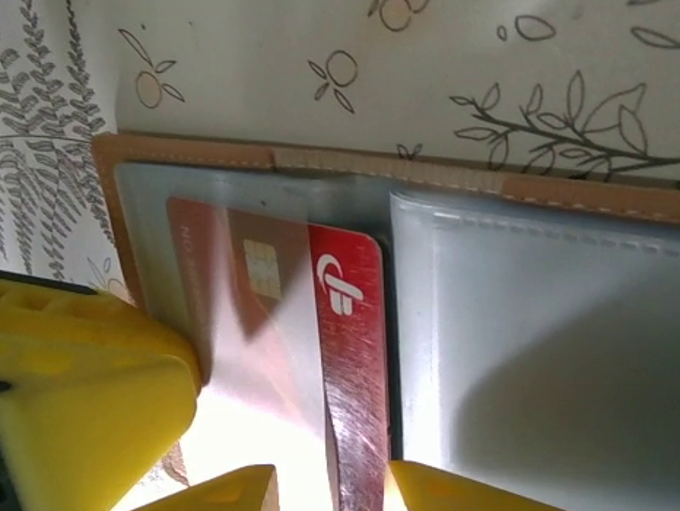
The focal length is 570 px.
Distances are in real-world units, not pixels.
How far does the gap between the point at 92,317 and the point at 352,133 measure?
0.08 meters

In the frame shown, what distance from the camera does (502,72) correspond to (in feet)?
0.25

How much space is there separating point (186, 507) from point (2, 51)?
0.14 metres

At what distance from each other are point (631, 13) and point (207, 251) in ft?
0.29

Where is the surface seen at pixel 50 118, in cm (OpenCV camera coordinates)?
(-7.8, -3.7, 15.2)

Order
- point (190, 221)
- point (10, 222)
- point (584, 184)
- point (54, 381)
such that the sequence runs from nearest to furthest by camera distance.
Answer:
point (584, 184)
point (54, 381)
point (190, 221)
point (10, 222)

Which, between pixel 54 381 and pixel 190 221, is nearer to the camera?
pixel 54 381

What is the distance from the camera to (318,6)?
0.297 ft

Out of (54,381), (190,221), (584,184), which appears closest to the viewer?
(584,184)

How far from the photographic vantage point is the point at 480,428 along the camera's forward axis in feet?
0.31

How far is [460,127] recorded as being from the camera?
8.4 centimetres

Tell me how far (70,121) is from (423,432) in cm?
11.7

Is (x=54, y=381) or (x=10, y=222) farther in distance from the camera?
(x=10, y=222)

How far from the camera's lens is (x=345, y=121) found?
0.313 ft

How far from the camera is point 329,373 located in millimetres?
111

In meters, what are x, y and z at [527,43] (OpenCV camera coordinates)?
(0.024, -0.027, 0.074)

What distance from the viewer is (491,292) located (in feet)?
0.28

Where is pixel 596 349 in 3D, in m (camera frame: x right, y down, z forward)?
(0.036, 0.013, 0.080)

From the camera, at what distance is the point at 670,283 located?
71 millimetres

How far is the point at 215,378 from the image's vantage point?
13.8 cm

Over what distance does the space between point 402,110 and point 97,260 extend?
114 millimetres

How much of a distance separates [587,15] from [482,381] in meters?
0.06

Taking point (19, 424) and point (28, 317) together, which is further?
point (28, 317)
